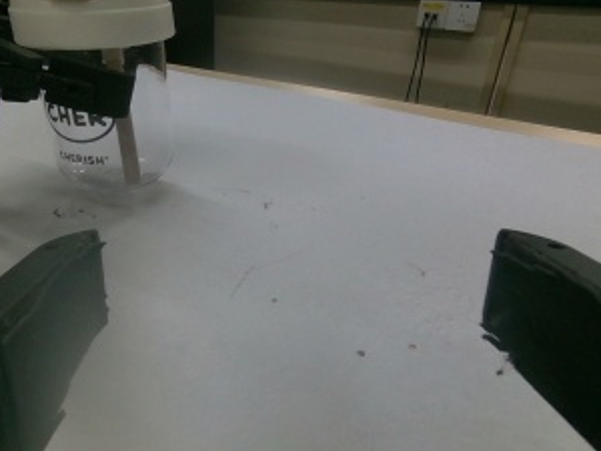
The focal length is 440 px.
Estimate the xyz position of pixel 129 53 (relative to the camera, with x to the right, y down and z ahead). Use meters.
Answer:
(-0.087, -0.087, 0.211)

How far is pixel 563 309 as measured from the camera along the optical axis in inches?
3.19

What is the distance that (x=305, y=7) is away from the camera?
58.46 inches

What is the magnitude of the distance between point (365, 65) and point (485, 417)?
149.7cm

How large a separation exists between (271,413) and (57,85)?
6.74 inches

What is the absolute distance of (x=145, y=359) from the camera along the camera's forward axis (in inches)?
6.72

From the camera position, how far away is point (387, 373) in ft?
0.567

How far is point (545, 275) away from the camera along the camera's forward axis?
0.276ft

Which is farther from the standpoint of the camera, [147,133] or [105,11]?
[147,133]

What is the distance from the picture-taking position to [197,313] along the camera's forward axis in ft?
0.635

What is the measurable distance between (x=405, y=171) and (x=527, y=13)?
1.253 m

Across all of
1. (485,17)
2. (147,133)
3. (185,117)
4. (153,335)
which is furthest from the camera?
(485,17)

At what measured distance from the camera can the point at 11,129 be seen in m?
0.373

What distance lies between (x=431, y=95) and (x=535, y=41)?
0.316 meters

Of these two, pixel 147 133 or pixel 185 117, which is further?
pixel 185 117

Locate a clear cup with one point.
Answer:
[103, 131]

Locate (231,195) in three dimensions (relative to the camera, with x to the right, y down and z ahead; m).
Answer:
(-0.046, -0.020, 0.286)

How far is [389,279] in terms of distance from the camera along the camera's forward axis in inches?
8.69
